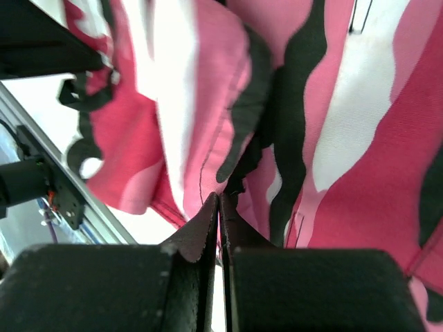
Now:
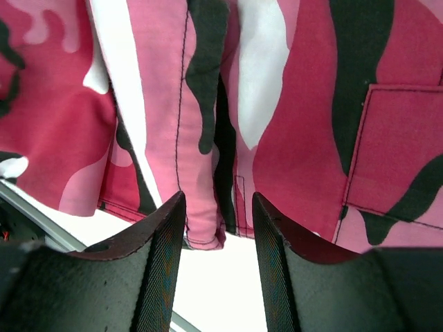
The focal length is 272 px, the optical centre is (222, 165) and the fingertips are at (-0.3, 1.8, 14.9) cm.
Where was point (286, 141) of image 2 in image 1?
[361, 195]
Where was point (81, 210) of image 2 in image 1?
[137, 209]
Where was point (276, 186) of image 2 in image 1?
[336, 234]
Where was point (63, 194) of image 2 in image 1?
[122, 195]
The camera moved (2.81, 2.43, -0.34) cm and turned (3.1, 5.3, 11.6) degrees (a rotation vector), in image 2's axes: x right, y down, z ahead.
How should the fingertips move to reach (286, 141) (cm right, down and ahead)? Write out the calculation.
In image 1: (361, 195)
Lens distortion: small
With the camera's turn undone = (361, 195) rotated by (-3.1, -5.3, -11.6) degrees = (336, 183)
Parallax in x = 336 − 286 = 50 px
Pixels from centre = 336 − 222 = 114 px
Depth = (focal length × move right − pixels from centre × move ahead) / parallax = (272 × 2.81 − 114 × (-0.34)) / 50 = (764.32 − (-38.76)) / 50 = 803.08 / 50 = 16.1 cm
Right of the camera = (x − centre x) × depth / focal length = (286 − 222) × 16.1 / 272 = 3.8 cm
Down from the camera = (y − centre y) × depth / focal length = (141 − 165) × 16.1 / 272 = -1.4 cm
From the fingertips = (right, down, depth) − fingertips = (3.8, -1.4, 16.1) − (-0.3, 1.8, 14.9) = (4.1, -3.2, 1.2) cm
Would closing now pinch that exact spot? no
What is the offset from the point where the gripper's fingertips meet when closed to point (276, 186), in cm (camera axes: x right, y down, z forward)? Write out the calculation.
In image 1: (336, 234)
Lens distortion: small
With the camera's turn undone = (336, 234) rotated by (-3.1, -5.3, -11.6) degrees = (321, 226)
Parallax in x = 321 − 276 = 45 px
Pixels from centre = 321 − 222 = 99 px
Depth = (focal length × move right − pixels from centre × move ahead) / parallax = (272 × 2.81 − 99 × (-0.34)) / 45 = (764.32 − (-33.66)) / 45 = 797.98 / 45 = 17.7 cm
Right of the camera = (x − centre x) × depth / focal length = (276 − 222) × 17.7 / 272 = 3.5 cm
Down from the camera = (y − centre y) × depth / focal length = (186 − 165) × 17.7 / 272 = 1.4 cm
From the fingertips = (right, down, depth) − fingertips = (3.5, 1.4, 17.7) − (-0.3, 1.8, 14.9) = (3.8, -0.4, 2.8) cm
Would closing now pinch that exact spot? no
